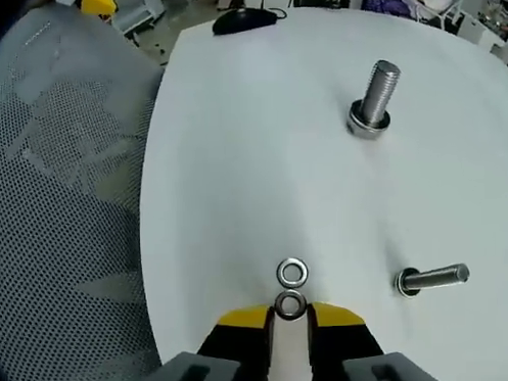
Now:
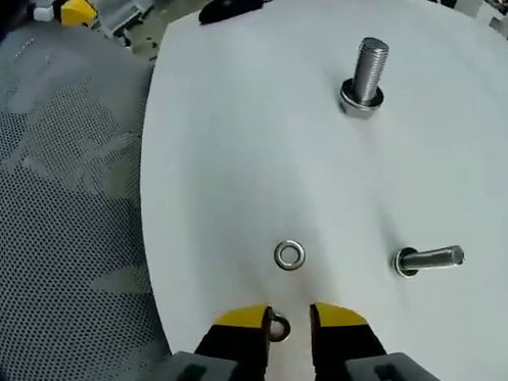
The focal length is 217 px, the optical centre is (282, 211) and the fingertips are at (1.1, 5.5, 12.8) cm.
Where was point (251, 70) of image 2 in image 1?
[262, 85]
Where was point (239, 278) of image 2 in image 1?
[238, 293]
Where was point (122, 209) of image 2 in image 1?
[116, 215]
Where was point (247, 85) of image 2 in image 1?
[257, 99]
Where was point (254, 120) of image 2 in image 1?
[261, 134]
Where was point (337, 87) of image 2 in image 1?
[346, 107]
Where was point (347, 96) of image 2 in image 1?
[355, 117]
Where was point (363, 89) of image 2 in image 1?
[372, 111]
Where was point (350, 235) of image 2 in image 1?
[353, 254]
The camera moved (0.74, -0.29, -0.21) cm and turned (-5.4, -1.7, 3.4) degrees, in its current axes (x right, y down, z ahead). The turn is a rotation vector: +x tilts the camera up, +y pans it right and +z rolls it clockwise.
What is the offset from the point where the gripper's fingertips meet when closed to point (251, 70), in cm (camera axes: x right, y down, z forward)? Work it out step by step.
Same point in image 1: (262, 85)
Lens distortion: too large to triangulate
Depth by eye: about 18.6 cm
Right of the camera: about -3.1 cm
Down from the camera: about -14.3 cm
Offset = (right, down, depth) - fingertips = (-3.1, -14.3, 18.6) - (1.1, 5.5, 12.8) = (-4.2, -19.8, 5.8) cm
Is that point where the fingertips would close? no
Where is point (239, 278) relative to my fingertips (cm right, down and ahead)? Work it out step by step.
Same point in image 1: (238, 293)
Lens distortion: small
With the camera's turn undone = (238, 293) rotated by (5.4, 1.7, -3.4) degrees = (250, 272)
Shift in x = 250 - 239 = 11 px
Pixels from centre = 250 - 282 = -32 px
Depth = (focal length * move right - pixels from centre * move ahead) / shift = (217 * 0.74 - (-32) * (-0.21)) / 11 = (160.58 - 6.72) / 11 = 153.86 / 11 = 14.0 cm
Right of the camera: about -2.9 cm
Down from the camera: about 4.6 cm
Offset = (right, down, depth) - fingertips = (-2.9, 4.6, 14.0) - (1.1, 5.5, 12.8) = (-4.0, -0.9, 1.2) cm
Is that point where the fingertips would close? maybe
